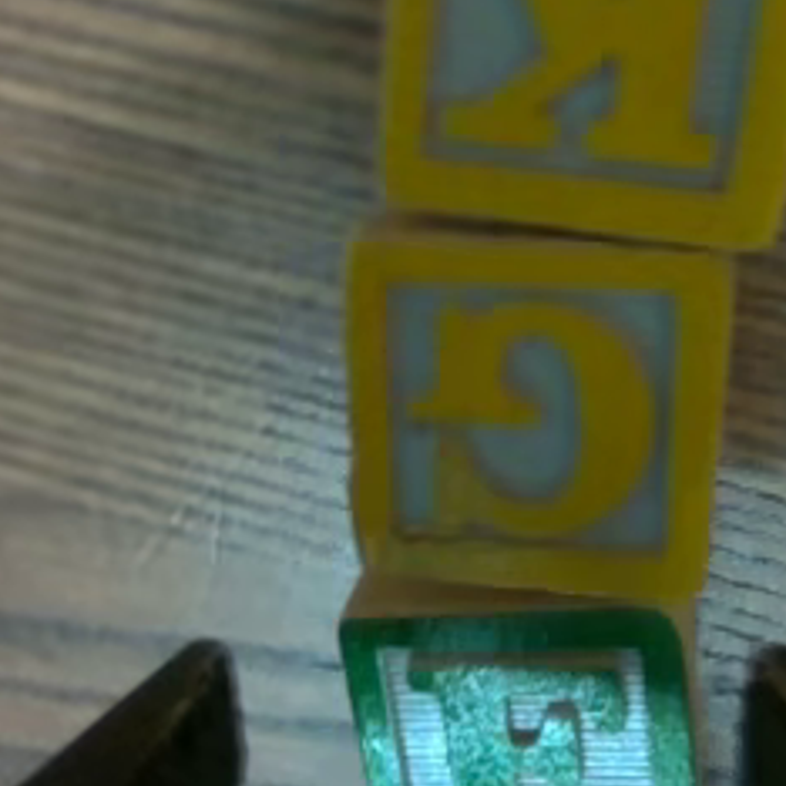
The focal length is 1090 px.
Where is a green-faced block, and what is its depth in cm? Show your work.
Location: (518, 700)
Opposite edges: (365, 762), (690, 740)
Span in the image = sqrt((690 - 365)^2 + (762 - 740)^2) = 326 px
Actual span: about 2.9 cm
Depth = focal length * actual span / span in the image = 1090 * 2.9 / 326 = 9.7 cm
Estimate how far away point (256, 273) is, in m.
0.119
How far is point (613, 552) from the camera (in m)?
0.088
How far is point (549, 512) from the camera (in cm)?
8.8
